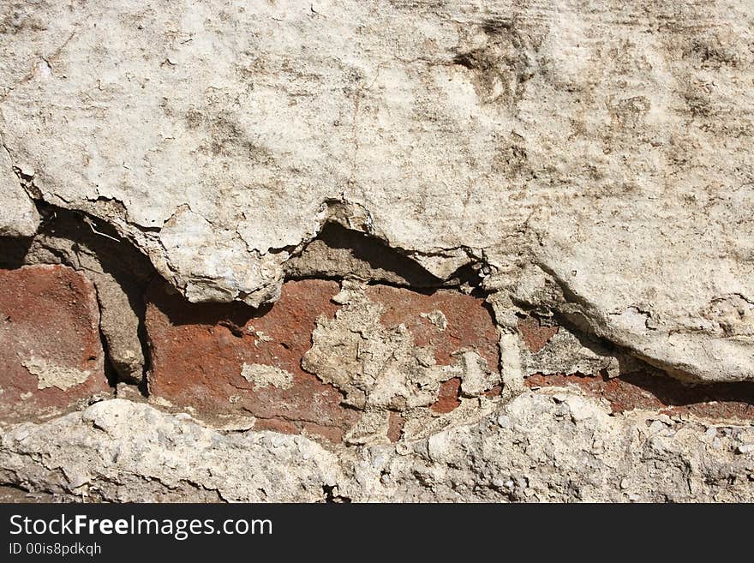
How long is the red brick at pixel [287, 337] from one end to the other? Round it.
22 centimetres
